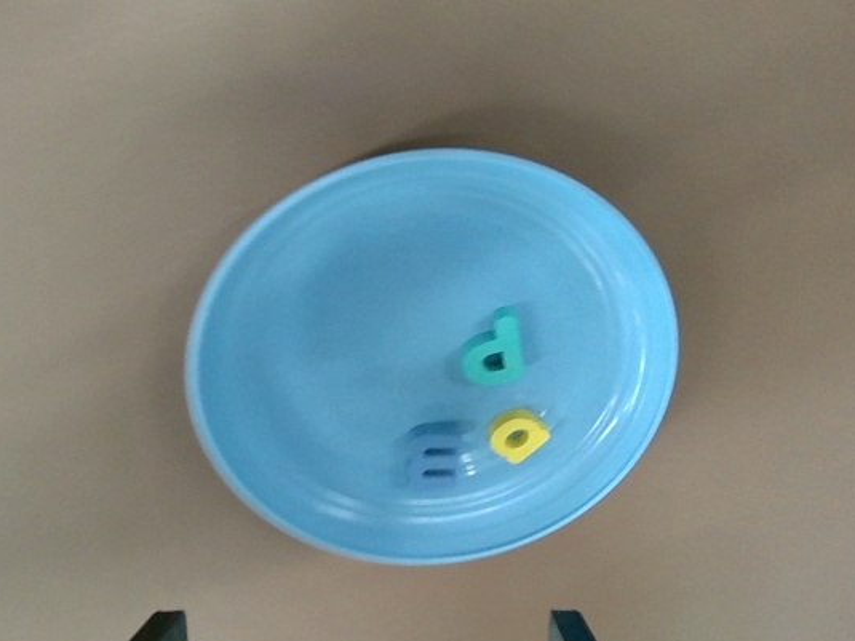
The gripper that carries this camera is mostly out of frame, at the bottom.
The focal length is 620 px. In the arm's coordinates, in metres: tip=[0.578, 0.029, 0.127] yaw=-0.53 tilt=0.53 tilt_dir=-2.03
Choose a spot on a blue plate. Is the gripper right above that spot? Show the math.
Blue plate: at (430, 368)
Where the gripper would land: (370, 365)
Error right in the picture ~ 0.026 m
Error up in the picture ~ -0.003 m
Picture right, in the arm's axes = (cos(yaw), sin(yaw)) = (cos(-0.53), sin(-0.53)) = (0.863, -0.506)
Picture up, in the arm's axes = (-sin(yaw), cos(yaw)) = (0.506, 0.863)
Move = error right * picture right + error up * picture up = 0.026 * (0.863, -0.506) + (-0.003) * (0.506, 0.863) = (0.021, -0.016) m
Target = tip + move = (0.578, 0.029) + (0.021, -0.016) = (0.599, 0.013) m
Distance to move = sqrt(0.021**2 + (-0.016)**2) = 0.026 m
Lined up (within 0.02 m)? 0.026 >= 0.02, so no
